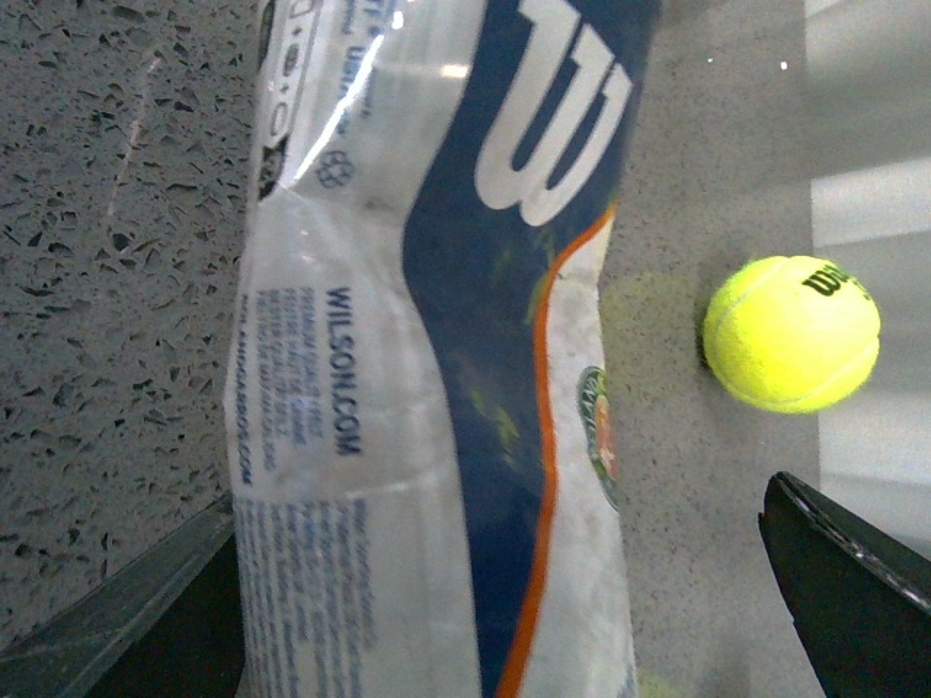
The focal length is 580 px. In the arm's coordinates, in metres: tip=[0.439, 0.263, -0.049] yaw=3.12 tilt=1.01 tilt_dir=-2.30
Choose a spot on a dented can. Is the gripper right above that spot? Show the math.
Dented can: at (438, 365)
Going straight down, the gripper lands at: (511, 485)
Gap right in the image: about -0.030 m
Gap up in the image: about 0.016 m
Image right, in the arm's axes = (cos(yaw), sin(yaw)) = (cos(3.12), sin(3.12)) = (-1.000, 0.022)
Image up, in the arm's axes = (-sin(yaw), cos(yaw)) = (-0.022, -1.000)
Move = gap right * image right + gap up * image up = -0.030 * (-1.000, 0.022) + 0.016 * (-0.022, -1.000) = (0.030, -0.017) m
Goal = tip + move = (0.439, 0.263) + (0.030, -0.017) = (0.469, 0.246) m
Distance to move = sqrt(0.030^2 + (-0.017)^2) = 0.034 m
Lined up (within 0.02 m)? 0.034 >= 0.02, so no
